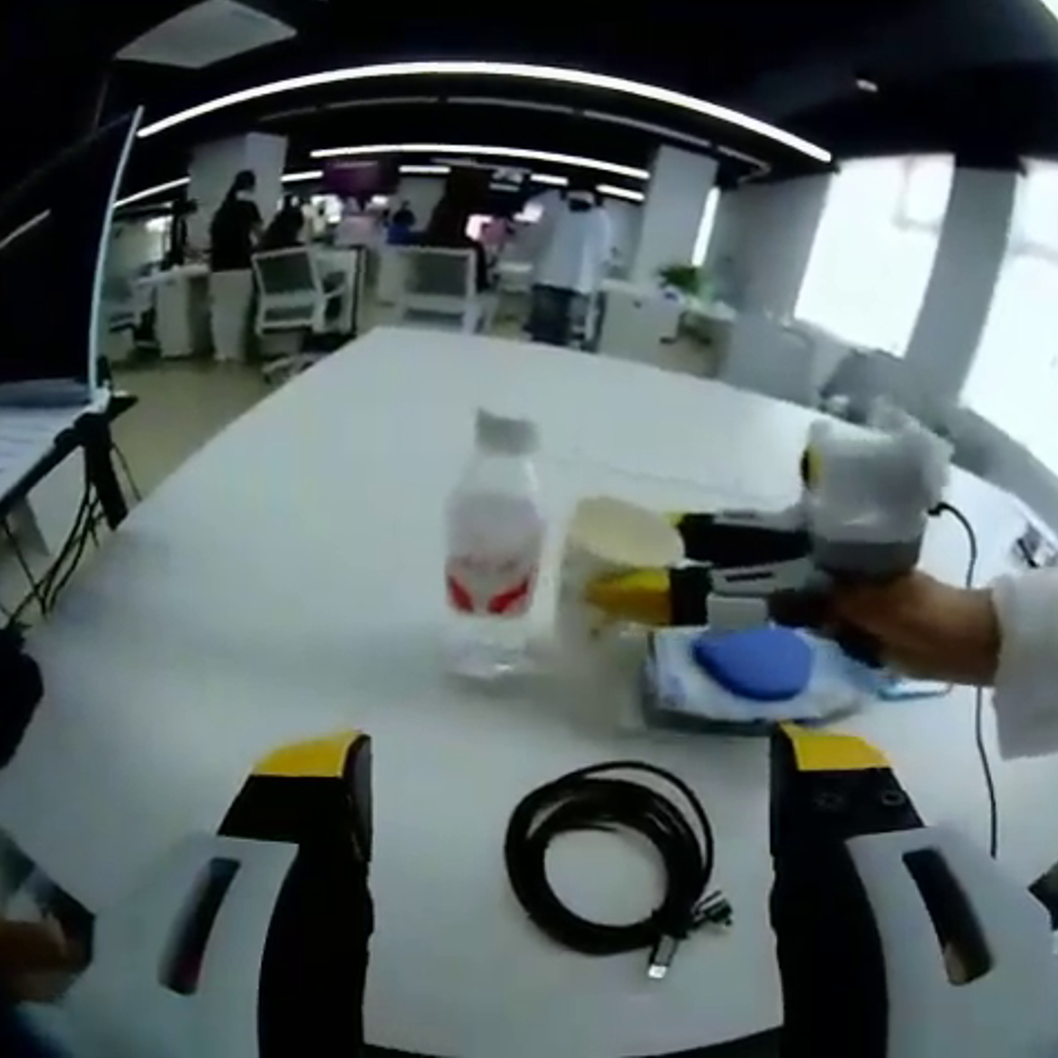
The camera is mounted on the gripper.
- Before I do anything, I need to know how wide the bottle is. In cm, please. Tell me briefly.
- 5.1 centimeters, roughly.
